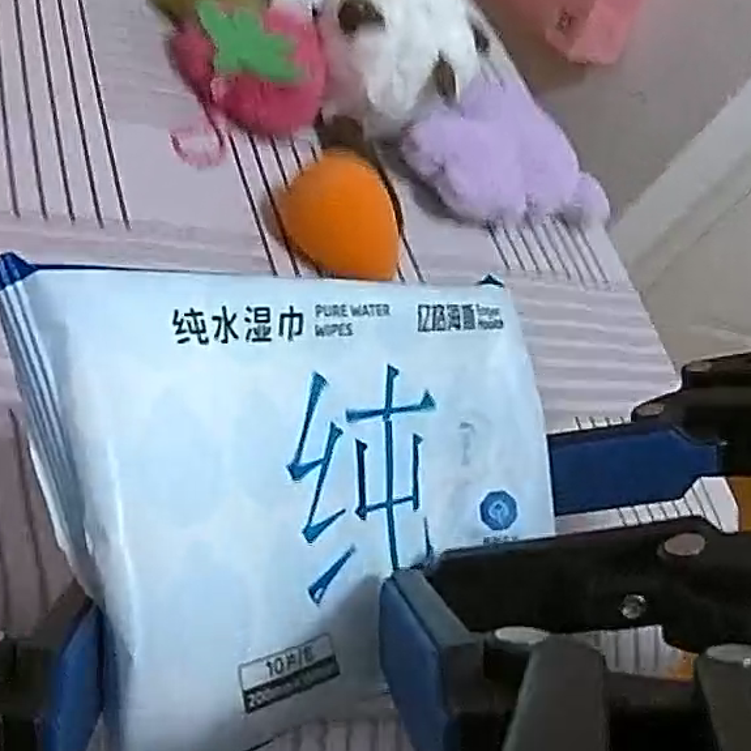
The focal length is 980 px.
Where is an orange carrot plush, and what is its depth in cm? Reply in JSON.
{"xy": [337, 208], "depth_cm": 35.3}
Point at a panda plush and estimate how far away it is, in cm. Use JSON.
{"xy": [409, 38], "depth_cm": 38.8}
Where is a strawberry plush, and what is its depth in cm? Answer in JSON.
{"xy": [246, 64], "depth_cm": 38.2}
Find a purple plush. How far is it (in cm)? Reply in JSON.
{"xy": [494, 162], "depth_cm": 41.3}
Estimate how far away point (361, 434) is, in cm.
16.7
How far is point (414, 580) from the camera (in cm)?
15.4
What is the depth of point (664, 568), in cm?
15.1
